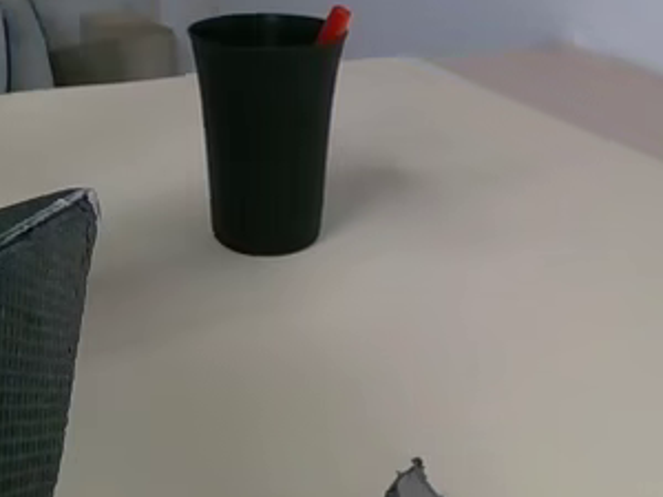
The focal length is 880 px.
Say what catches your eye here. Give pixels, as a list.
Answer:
- black cup (268,129)

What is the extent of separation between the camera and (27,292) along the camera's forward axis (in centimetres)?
8.0

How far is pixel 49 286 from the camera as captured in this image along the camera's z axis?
0.086 meters

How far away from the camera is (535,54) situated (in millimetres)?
899

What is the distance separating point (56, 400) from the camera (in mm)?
88

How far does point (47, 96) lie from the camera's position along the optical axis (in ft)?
2.326

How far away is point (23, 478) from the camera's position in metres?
0.079

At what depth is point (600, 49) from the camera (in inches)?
35.59

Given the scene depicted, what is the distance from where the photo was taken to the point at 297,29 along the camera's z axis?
0.482 m
